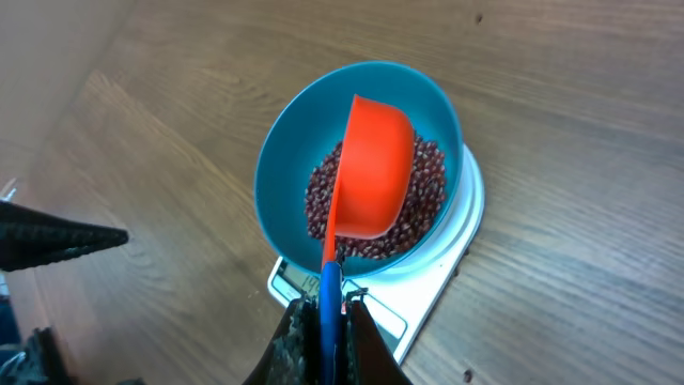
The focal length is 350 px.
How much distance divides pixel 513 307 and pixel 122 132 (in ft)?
2.187

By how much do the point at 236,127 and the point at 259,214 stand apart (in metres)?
0.244

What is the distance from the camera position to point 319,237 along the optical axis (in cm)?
30.0

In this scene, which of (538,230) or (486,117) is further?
(486,117)

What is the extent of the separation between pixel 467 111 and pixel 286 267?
0.236m

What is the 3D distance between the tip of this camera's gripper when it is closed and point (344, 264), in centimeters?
19.1

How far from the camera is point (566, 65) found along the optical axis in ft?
0.997

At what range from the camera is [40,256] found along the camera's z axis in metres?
0.225

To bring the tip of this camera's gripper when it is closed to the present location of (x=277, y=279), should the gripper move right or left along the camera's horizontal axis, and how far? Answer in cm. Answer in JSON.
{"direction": "left", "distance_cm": 6.3}

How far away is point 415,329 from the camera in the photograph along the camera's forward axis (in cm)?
27.7

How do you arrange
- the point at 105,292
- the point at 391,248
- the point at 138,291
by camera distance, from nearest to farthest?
the point at 391,248, the point at 138,291, the point at 105,292

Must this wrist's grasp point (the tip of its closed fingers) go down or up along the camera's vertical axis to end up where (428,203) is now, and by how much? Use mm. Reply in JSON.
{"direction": "up", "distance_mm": 25}

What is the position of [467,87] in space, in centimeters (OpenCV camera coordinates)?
(12.7, -10.2, 34.2)

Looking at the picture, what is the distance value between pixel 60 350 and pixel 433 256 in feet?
1.901

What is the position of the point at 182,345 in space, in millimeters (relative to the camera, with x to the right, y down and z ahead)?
(-186, 184, 409)

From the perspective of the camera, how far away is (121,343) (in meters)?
0.459

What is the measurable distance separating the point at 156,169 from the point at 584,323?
0.561 m

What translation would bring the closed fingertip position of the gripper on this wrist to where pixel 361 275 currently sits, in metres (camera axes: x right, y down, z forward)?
(0.015, 0.020, 0.129)

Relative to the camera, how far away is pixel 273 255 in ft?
1.273

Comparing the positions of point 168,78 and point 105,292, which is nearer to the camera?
point 105,292

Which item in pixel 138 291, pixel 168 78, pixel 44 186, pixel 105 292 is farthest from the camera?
pixel 44 186

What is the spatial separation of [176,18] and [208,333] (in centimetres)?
58.3

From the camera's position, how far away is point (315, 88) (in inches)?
11.47

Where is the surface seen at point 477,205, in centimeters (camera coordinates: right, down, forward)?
(11.2, 1.2, 28.0)

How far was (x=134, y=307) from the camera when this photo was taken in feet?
1.538

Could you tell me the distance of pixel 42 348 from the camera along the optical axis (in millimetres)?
500

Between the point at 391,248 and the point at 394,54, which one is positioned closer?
the point at 391,248
